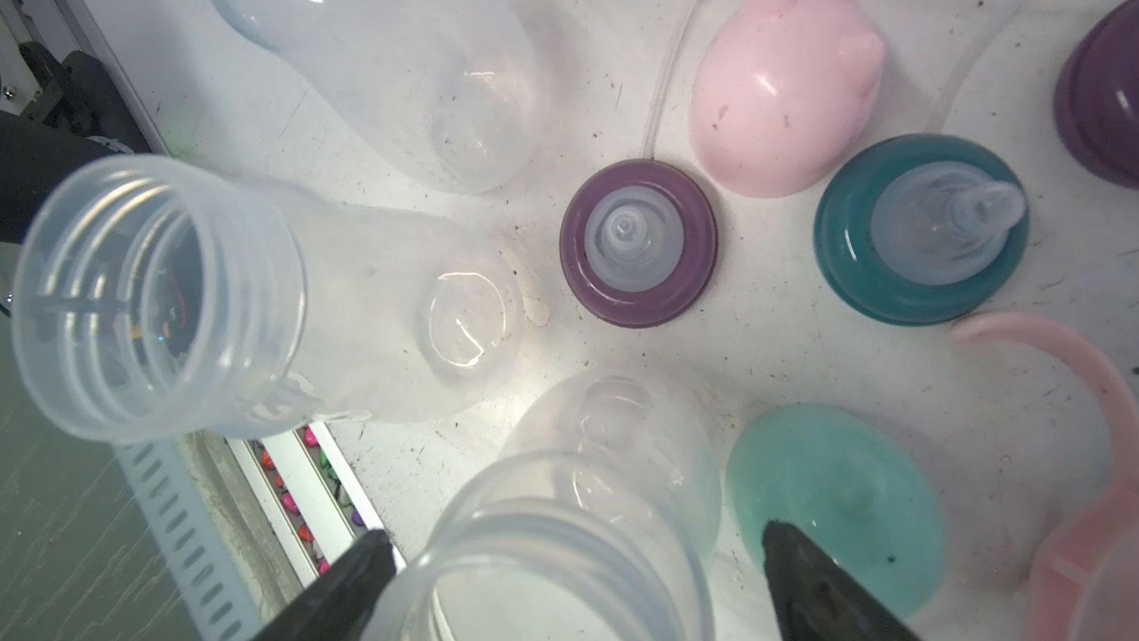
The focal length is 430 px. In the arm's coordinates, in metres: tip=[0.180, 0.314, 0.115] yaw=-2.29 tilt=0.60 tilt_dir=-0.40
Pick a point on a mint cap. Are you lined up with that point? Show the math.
Mint cap: pixel (832, 496)
Going straight down, the gripper lands at: (624, 449)
Error right in the image ≈ 0.069 m
Error up in the image ≈ 0.000 m
Image right, in the arm's axes = (cos(yaw), sin(yaw)) = (cos(-2.29), sin(-2.29)) = (-0.659, -0.752)
Image up, in the arm's axes = (-sin(yaw), cos(yaw)) = (0.752, -0.659)
Move = error right × image right + error up × image up = 0.069 × (-0.659, -0.752) + 0.000 × (0.752, -0.659) = (-0.045, -0.052) m
New position = tip + move = (0.180, 0.314) + (-0.045, -0.052) = (0.135, 0.262) m
Length of the move = √((-0.045)² + (-0.052)²) = 0.069 m
Lined up (within 0.02 m)? 0.069 ≥ 0.02, so no
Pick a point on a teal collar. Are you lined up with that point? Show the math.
Teal collar: pixel (919, 230)
Going straight down, the gripper lands at: (624, 449)
Error right in the image ≈ 0.105 m
Error up in the image ≈ 0.082 m
Image right, in the arm's axes = (cos(yaw), sin(yaw)) = (cos(-2.29), sin(-2.29)) = (-0.659, -0.752)
Image up, in the arm's axes = (-sin(yaw), cos(yaw)) = (0.752, -0.659)
Move = error right × image right + error up × image up = 0.105 × (-0.659, -0.752) + 0.082 × (0.752, -0.659) = (-0.008, -0.133) m
New position = tip + move = (0.180, 0.314) + (-0.008, -0.133) = (0.172, 0.181) m
Length of the move = √((-0.008)² + (-0.133)²) = 0.133 m
Lined up (within 0.02 m)? 0.133 ≥ 0.02, so no
